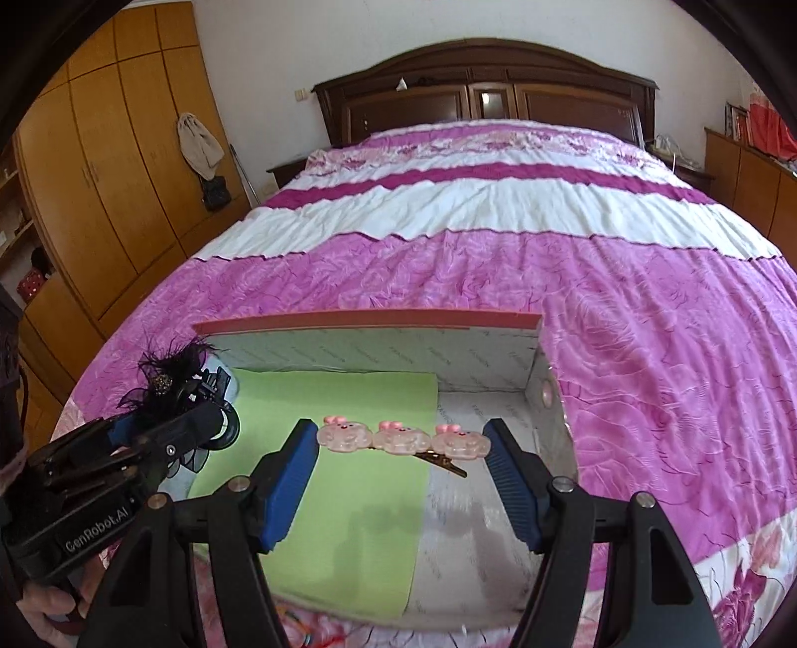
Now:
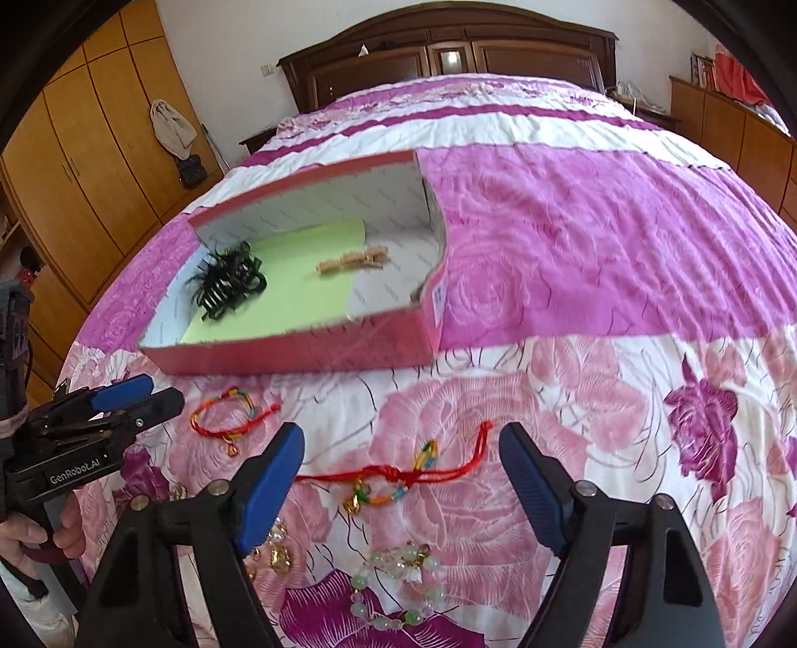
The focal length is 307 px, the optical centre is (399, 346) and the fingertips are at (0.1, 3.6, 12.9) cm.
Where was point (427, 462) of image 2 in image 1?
out of view
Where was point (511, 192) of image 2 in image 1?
[618, 344]
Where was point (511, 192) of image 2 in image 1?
[618, 345]
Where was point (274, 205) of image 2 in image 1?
[313, 338]
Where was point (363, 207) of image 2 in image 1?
[441, 362]
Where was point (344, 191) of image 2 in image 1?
[420, 342]
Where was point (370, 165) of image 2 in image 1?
[468, 323]
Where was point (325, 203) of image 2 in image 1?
[389, 350]
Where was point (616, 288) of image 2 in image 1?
[710, 504]
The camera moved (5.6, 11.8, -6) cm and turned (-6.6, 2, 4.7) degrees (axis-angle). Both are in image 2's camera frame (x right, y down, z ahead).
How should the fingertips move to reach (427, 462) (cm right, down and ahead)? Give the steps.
Match in image 1: out of view, so can't triangulate
Depth by eye ≈ 14.9 cm
Right of the camera ≈ 1.4 cm
Down from the camera ≈ 6.0 cm
From the fingertips = (right, down, depth) - fingertips = (1.4, 6.0, 14.9) - (0.1, 3.6, 12.9) = (1.3, 2.4, 2.0) cm
Between the fingers? no
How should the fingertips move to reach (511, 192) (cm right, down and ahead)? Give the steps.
Match in image 1: (618, 344)
Lens distortion: too large to triangulate
Depth by eye ≈ 27.1 cm
Right of the camera ≈ 11.6 cm
Down from the camera ≈ -15.9 cm
From the fingertips = (right, down, depth) - fingertips = (11.6, -15.9, 27.1) - (0.1, 3.6, 12.9) = (11.5, -19.5, 14.2) cm
Between the fingers? no
